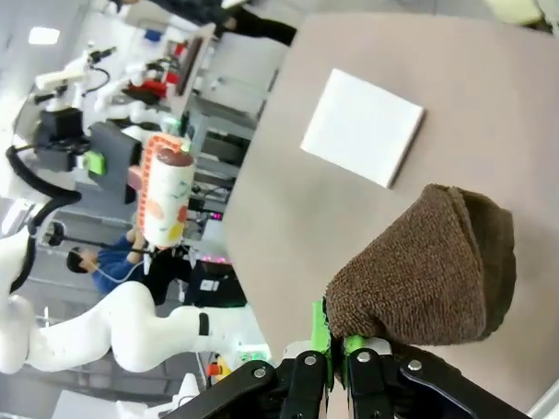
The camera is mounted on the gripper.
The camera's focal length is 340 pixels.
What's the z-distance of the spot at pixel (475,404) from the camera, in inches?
2.6 inches.

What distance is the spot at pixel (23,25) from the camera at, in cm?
221.9 centimetres.

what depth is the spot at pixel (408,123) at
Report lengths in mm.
364 millimetres.

